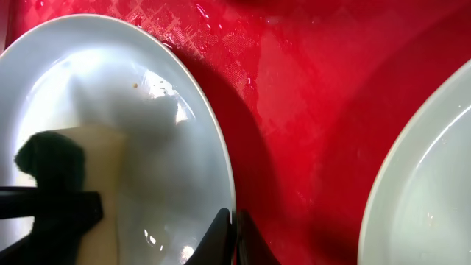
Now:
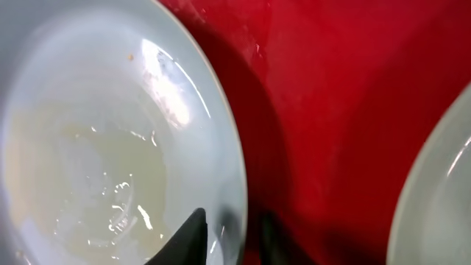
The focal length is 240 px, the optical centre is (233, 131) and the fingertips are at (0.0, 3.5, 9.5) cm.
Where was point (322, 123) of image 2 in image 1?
[304, 145]
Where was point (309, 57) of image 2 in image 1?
[292, 89]
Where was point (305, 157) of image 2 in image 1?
[290, 174]
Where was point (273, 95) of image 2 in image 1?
[261, 121]
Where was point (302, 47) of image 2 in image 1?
[286, 80]
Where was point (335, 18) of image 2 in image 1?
[314, 56]
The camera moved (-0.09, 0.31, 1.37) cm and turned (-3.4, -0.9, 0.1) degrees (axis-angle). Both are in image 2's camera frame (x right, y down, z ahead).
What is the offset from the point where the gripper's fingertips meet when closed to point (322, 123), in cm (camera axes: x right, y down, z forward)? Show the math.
Match in image 1: (304, 145)
Lens distortion: small
Without the rotation = (304, 145) rotated by (3.4, 0.9, -0.1) degrees = (308, 131)
Parallax in x = 308 - 322 = -14 px
Pixels from centre = 308 - 233 = 75 px
Depth = (focal length · move right - pixels from centre · move ahead) / parallax = (240 · (-0.09) - 75 · 1.37) / (-14) = (-21.6 - 102.75) / (-14) = -124.35 / (-14) = 8.9 cm
Right of the camera = (x - centre x) · depth / focal length = (322 - 233) · 8.9 / 240 = 3.3 cm
Down from the camera = (y - centre y) · depth / focal length = (123 - 131) · 8.9 / 240 = -0.3 cm
From the fingertips = (right, down, depth) - fingertips = (3.3, -0.3, 8.9) - (0.0, 3.5, 9.5) = (3.3, -3.8, -0.6) cm
If I closed now, would that point be between the fingertips? no
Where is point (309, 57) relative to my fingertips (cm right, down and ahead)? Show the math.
Match in image 1: (292, 89)
Lens distortion: small
Without the rotation = (292, 89) rotated by (3.4, 0.9, -0.1) degrees = (297, 74)
Parallax in y = 74 - 57 = 17 px
Pixels from centre = 74 - 131 = -57 px
Depth = (focal length · move down - pixels from centre · move ahead) / parallax = (240 · 0.31 - (-57) · 1.37) / 17 = (74.4 - (-78.09)) / 17 = 152.49 / 17 = 9.0 cm
Right of the camera = (x - centre x) · depth / focal length = (309 - 233) · 9.0 / 240 = 2.9 cm
Down from the camera = (y - centre y) · depth / focal length = (57 - 131) · 9.0 / 240 = -2.8 cm
From the fingertips = (right, down, depth) - fingertips = (2.9, -2.8, 9.0) - (0.0, 3.5, 9.5) = (2.9, -6.3, -0.5) cm
If I closed now, would that point be between the fingertips? no
